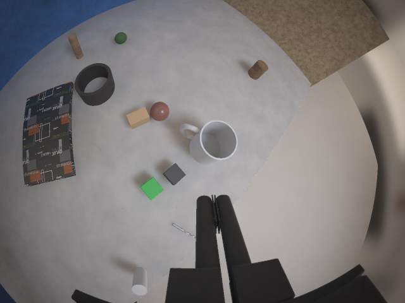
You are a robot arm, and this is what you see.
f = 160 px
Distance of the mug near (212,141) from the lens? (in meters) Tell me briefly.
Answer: Looks like 0.372 metres.
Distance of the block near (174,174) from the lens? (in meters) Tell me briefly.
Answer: Looks like 0.303 metres.
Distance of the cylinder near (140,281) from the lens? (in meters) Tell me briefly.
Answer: Looks like 0.212 metres.
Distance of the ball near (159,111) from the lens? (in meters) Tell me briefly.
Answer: Looks like 0.308 metres.
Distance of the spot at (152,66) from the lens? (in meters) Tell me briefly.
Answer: Looks like 0.365 metres.
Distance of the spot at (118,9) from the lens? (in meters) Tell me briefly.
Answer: Looks like 0.368 metres.
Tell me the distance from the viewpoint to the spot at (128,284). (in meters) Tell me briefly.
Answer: 0.248 metres, roughly.
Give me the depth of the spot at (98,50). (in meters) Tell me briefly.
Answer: Estimated at 0.325 metres.
